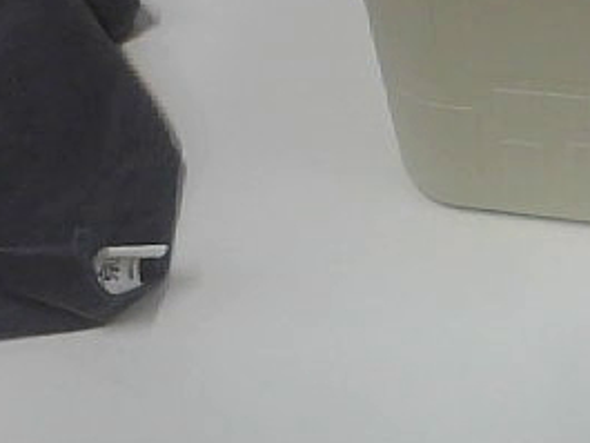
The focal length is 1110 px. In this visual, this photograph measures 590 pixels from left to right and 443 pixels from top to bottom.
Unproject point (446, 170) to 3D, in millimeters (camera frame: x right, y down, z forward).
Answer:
(61, -21, 444)

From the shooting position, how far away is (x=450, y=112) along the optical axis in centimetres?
41.3

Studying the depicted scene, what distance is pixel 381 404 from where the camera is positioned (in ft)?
1.342

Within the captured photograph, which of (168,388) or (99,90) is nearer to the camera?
(168,388)

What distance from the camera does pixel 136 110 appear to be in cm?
53.1

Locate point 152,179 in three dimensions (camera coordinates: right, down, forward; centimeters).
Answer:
(-6.2, -1.8, 50.3)

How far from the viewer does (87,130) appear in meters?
0.529

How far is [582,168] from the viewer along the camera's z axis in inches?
16.40

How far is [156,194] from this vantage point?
19.55 inches

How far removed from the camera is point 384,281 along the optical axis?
448mm

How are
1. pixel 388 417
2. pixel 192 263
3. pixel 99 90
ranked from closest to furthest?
pixel 388 417 < pixel 192 263 < pixel 99 90

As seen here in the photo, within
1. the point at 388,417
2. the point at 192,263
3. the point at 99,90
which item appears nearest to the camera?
the point at 388,417

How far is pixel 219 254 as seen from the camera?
0.473m

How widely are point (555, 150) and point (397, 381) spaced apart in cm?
10.6

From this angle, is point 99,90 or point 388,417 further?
point 99,90

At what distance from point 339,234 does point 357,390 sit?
0.080 m

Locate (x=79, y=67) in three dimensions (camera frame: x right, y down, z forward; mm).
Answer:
(-101, -73, 554)

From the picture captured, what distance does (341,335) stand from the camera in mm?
434

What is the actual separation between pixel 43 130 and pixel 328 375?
0.638ft

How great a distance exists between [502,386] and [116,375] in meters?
0.148

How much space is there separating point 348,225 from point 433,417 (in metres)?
0.104

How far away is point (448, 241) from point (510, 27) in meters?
0.115
